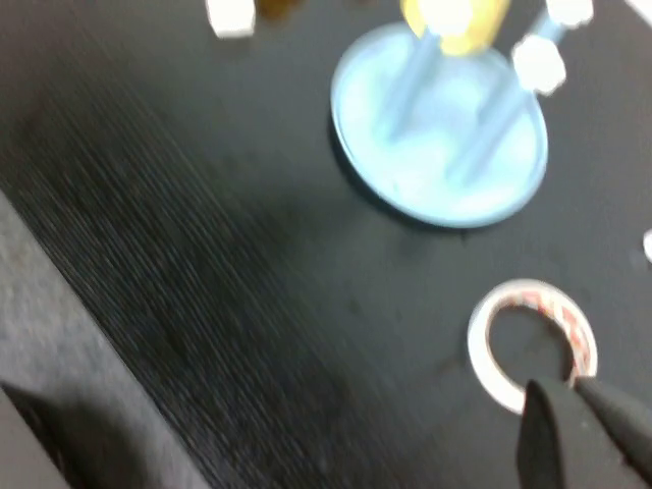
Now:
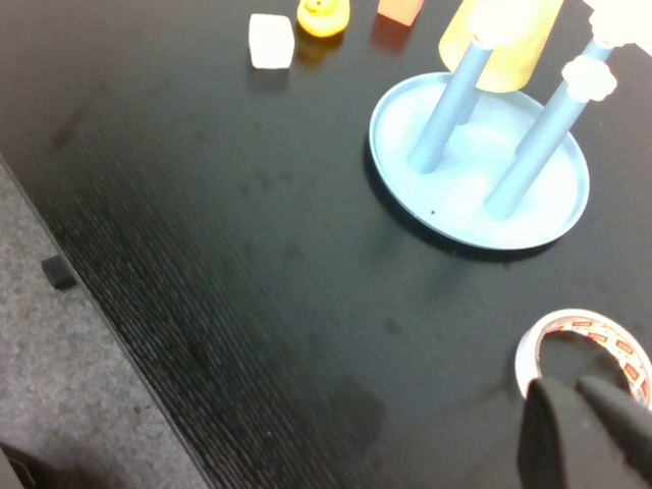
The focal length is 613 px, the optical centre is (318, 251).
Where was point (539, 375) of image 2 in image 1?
[489, 347]
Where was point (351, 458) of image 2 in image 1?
[318, 431]
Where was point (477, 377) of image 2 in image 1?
[433, 349]
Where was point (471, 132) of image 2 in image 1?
[436, 98]
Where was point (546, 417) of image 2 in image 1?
on the gripper
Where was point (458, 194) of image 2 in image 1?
[422, 166]
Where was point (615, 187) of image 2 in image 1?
[576, 150]
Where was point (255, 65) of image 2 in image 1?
[216, 35]
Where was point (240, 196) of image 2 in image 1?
[208, 181]
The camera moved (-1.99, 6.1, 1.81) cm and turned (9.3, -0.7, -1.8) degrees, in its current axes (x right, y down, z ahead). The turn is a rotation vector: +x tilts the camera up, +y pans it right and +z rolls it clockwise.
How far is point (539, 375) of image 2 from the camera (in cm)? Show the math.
Same point in image 1: (489, 347)
Lens distortion: small
With the camera's turn undone = (489, 347) rotated by (-9.3, 0.7, 1.8) degrees = (499, 459)
Parallax in y = 459 - 375 = 84 px
Pixels from centre = 459 - 251 = 208 px
Depth = (focal length * move down - pixels from centre * move ahead) / parallax = (613 * 6.1 - 208 * 1.81) / 84 = (3739.3 - 376.48) / 84 = 3362.82 / 84 = 40.0 cm
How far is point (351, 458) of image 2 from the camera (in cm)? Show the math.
Same point in image 1: (318, 431)
Lens distortion: small
With the camera's turn undone = (318, 431) rotated by (-9.3, 0.7, 1.8) degrees = (318, 546)
Parallax in y = 546 - 458 = 88 px
Pixels from centre = 546 - 251 = 295 px
Depth = (focal length * move down - pixels from centre * move ahead) / parallax = (613 * 6.1 - 295 * 1.81) / 88 = (3739.3 - 533.95) / 88 = 3205.35 / 88 = 36.4 cm
